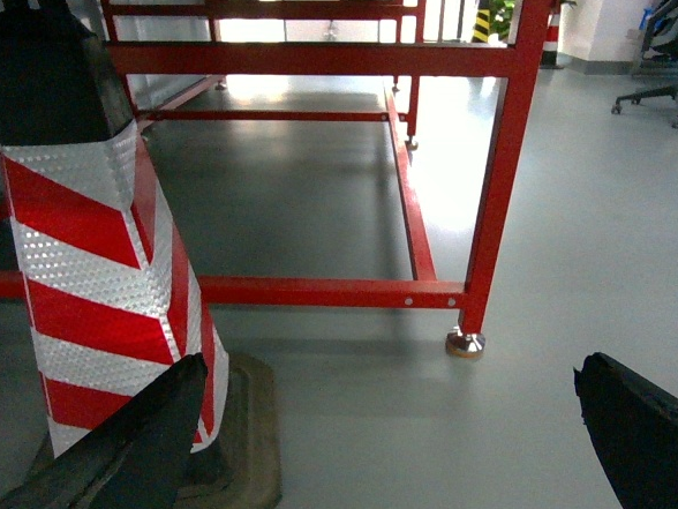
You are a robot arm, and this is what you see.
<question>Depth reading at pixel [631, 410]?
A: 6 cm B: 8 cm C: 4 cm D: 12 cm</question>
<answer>B</answer>
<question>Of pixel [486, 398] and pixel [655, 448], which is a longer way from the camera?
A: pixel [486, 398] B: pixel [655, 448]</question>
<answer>A</answer>
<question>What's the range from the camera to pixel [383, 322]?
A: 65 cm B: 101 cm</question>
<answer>B</answer>
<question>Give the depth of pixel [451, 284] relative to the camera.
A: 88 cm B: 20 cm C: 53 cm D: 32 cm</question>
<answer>A</answer>
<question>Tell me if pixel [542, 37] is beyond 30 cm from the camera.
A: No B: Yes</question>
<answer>B</answer>
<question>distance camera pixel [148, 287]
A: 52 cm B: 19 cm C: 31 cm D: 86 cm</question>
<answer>A</answer>
